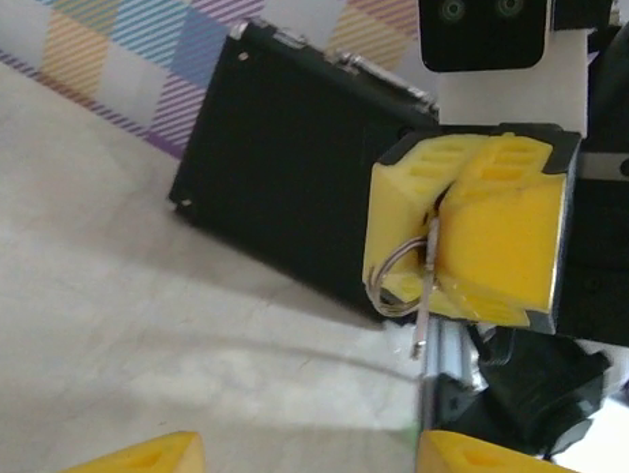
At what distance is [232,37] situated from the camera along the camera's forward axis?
0.47 m

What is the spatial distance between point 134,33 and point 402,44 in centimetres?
34.9

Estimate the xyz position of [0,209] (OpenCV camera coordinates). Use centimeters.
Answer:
(-27.5, -2.4, 46.2)

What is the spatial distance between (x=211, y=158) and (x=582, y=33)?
0.40 m

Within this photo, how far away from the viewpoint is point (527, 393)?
0.38m

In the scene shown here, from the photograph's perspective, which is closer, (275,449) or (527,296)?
(527,296)

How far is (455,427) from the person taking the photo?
45.0 centimetres

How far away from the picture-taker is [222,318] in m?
0.48

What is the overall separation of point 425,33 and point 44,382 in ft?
1.03

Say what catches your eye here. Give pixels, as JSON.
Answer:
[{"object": "key", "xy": [424, 319]}]

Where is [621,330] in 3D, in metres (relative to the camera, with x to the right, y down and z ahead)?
(0.098, 0.030, 0.169)

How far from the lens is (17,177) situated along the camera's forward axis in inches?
20.01

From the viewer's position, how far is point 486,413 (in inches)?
16.93

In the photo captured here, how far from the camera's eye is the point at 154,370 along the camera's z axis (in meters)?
0.39

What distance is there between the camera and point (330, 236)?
0.54 meters

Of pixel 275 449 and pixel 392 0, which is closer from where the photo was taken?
pixel 275 449

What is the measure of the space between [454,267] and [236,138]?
1.367 ft
